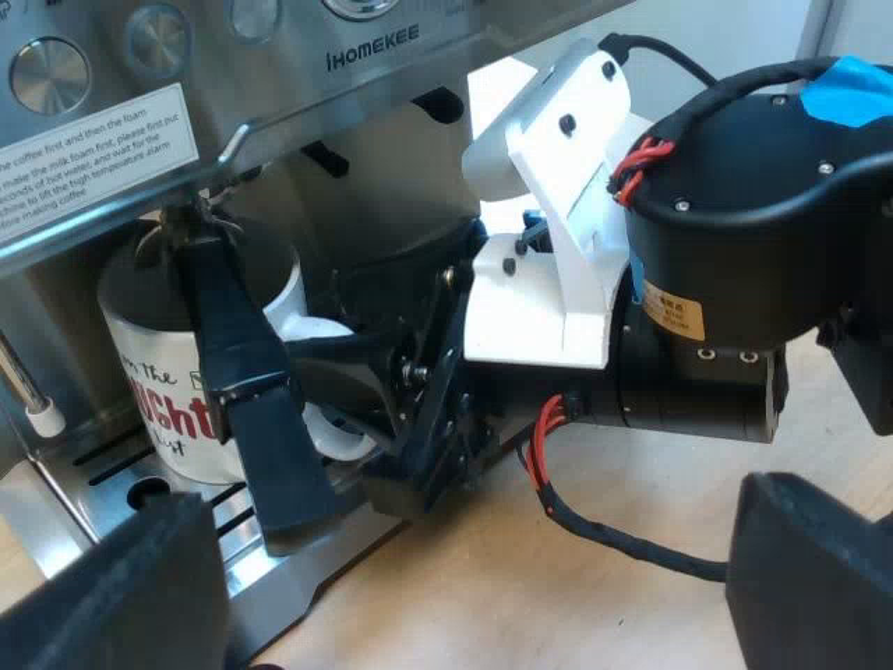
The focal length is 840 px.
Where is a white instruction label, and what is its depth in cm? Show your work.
Position in the image: (91, 159)
Opposite edges: (74, 121), (102, 197)
Span in pixels = √((102 - 74)² + (197 - 121)²) = 81 px
Actual span ≈ 2.2 cm
Depth = focal length · actual span / span in pixels = 840 · 2.2 / 81 = 22.8 cm
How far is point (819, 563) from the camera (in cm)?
9.6
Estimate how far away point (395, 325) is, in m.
0.312
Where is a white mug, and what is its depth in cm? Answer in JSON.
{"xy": [141, 303], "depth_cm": 33.5}
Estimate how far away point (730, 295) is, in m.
0.226
